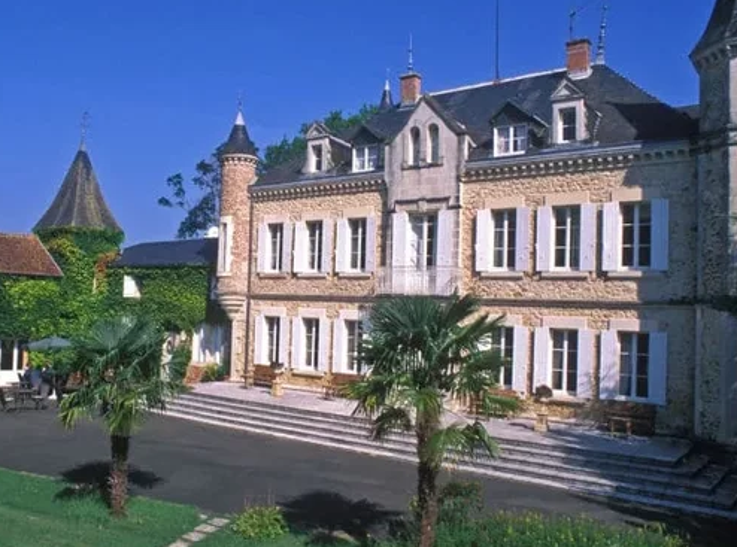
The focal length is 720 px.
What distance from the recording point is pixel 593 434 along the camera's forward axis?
1818 centimetres

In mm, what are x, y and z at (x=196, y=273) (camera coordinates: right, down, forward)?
(-6901, -2, 28264)

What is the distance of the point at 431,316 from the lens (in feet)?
29.4

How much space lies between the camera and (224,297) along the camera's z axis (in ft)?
84.5

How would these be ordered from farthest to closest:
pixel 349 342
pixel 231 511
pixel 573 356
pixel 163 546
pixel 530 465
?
pixel 349 342 → pixel 573 356 → pixel 530 465 → pixel 231 511 → pixel 163 546

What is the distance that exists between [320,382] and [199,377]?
5.53m

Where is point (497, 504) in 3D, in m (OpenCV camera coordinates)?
(2.29, 4.14, 13.14)

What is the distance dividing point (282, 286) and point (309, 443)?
25.6 feet

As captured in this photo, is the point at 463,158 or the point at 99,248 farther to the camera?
the point at 99,248

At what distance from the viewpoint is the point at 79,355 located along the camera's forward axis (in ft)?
35.3

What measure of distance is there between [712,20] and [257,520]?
16.3m

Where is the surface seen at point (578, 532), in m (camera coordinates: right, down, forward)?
(2.64, 3.29, 9.38)

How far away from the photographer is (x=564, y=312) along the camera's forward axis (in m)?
19.8

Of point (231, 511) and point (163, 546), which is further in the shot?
point (231, 511)

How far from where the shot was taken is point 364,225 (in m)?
23.7

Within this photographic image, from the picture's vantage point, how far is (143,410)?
10.6m

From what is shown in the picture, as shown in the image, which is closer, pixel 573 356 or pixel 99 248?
pixel 573 356

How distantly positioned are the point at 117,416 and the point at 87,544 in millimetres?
1875

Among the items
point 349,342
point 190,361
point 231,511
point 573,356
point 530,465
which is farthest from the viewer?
point 190,361

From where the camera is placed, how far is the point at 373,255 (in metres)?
23.2

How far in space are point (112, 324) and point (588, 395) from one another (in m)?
13.1

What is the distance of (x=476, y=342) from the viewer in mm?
9008

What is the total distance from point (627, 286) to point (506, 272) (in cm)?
330
